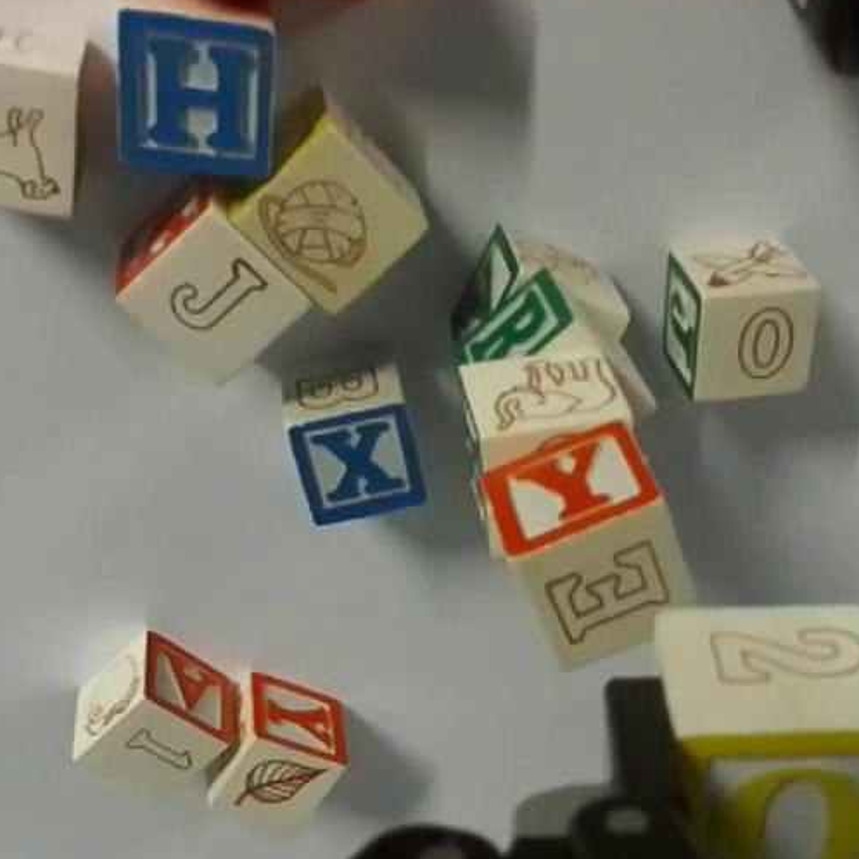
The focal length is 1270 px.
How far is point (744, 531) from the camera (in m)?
0.379
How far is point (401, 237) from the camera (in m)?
0.275
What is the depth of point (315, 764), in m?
0.364
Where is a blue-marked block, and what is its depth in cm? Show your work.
Pixel: (194, 61)
Edge pixels: (118, 94), (272, 94)
Span in the image = 272 - 118 = 154 px
Actual span ≈ 2.9 cm
Depth = focal length × actual span / span in the image = 1270 × 2.9 / 154 = 23.9 cm
